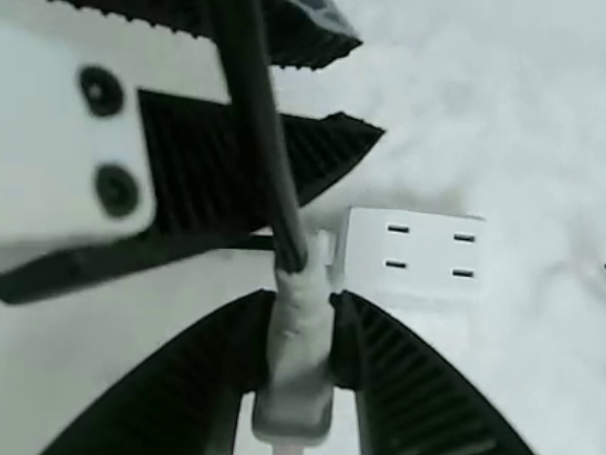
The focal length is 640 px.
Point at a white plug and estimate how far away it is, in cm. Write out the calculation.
Location: (297, 358)
Edge pixels: (267, 340), (332, 345)
Apparent size = sqrt((332 - 267)**2 + (345 - 340)**2) = 65 px
Real size ~ 1.2 cm
Distance = focal length * real size / apparent size = 640 * 1.2 / 65 = 11.8 cm
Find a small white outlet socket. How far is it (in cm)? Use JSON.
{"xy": [410, 264], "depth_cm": 21.8}
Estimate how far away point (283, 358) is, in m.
0.118
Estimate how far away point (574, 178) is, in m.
0.236
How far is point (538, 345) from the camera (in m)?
0.214
